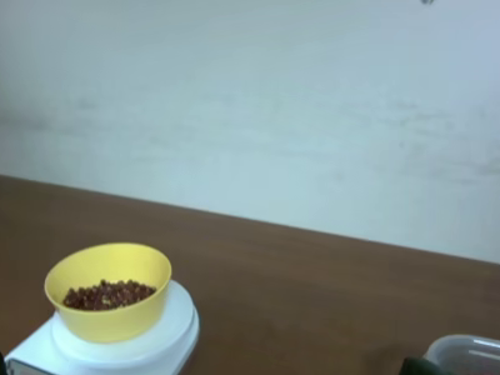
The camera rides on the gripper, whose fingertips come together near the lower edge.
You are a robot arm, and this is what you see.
the pale-yellow bowl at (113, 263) fingertip range ... 36.6 cm.
